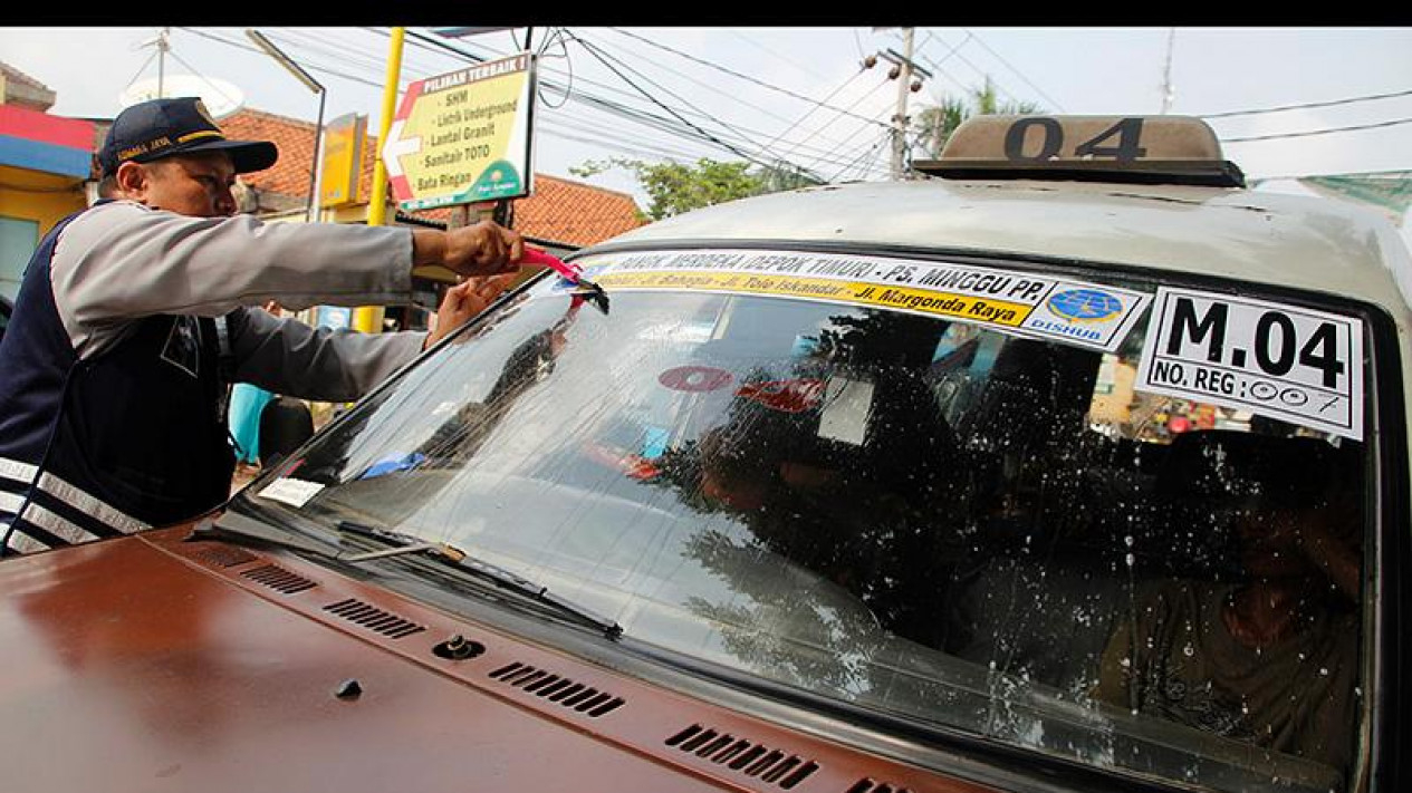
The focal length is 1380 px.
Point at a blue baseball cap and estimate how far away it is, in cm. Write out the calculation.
Position in the image: (175, 136)
Edge pixels: (107, 131), (278, 150)
Size in pixels = √((278 − 107)² + (150 − 131)²) = 172 px
True size ≈ 25.4 cm
Depth = focal length × true size ÷ size in pixels = 1380 × 25.4 ÷ 172 = 203.8 cm
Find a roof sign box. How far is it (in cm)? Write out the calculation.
Position in the image: (1086, 150)
Edge pixels: (914, 164), (1239, 170)
Size in pixels = √((1239 − 914)² + (170 − 164)²) = 325 px
True size ≈ 51.2 cm
Depth = focal length × true size ÷ size in pixels = 1380 × 51.2 ÷ 325 = 217.4 cm
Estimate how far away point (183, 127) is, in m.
2.032
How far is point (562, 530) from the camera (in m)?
1.596
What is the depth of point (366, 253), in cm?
181.6
